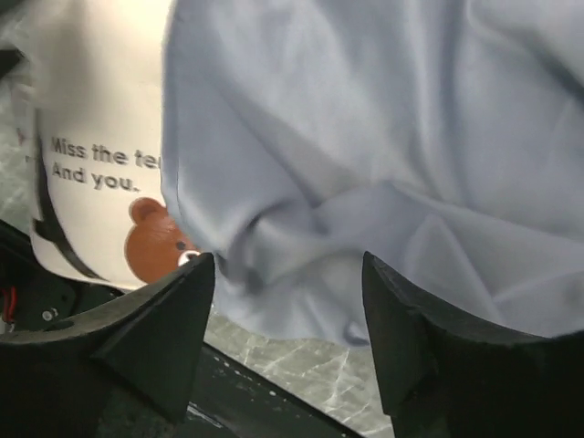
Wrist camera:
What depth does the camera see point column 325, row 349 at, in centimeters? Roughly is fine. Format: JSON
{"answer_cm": 33}
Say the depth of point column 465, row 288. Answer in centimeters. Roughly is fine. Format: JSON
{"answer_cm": 21}
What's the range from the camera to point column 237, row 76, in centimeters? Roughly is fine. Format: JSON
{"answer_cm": 21}
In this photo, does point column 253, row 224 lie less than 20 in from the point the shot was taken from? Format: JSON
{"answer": true}
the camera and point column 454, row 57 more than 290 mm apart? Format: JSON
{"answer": false}
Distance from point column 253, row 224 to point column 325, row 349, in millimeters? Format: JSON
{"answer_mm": 175}
